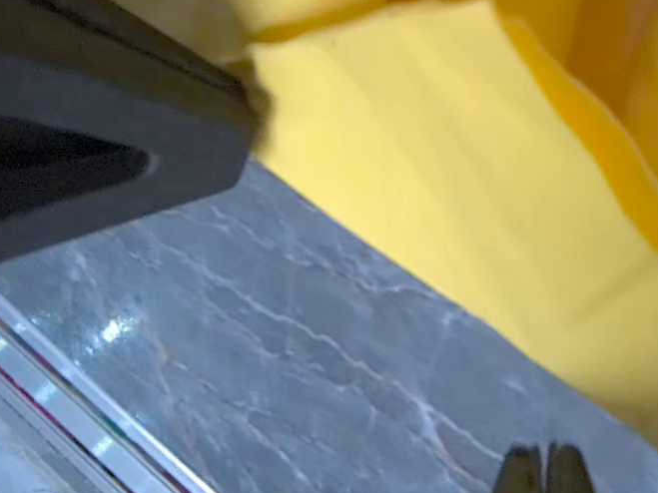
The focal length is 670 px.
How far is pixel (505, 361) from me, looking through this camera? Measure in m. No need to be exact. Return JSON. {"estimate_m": 0.12}
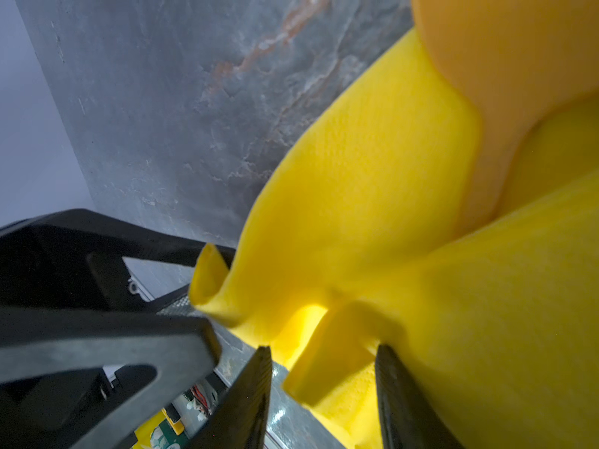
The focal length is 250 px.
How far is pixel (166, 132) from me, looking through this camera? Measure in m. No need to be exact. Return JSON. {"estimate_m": 0.16}
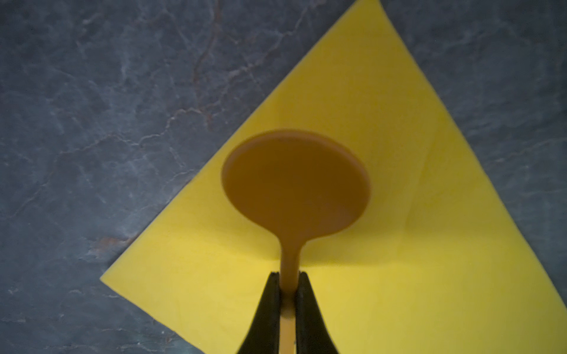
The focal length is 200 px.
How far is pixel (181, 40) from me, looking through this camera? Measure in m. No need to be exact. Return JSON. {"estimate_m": 0.08}
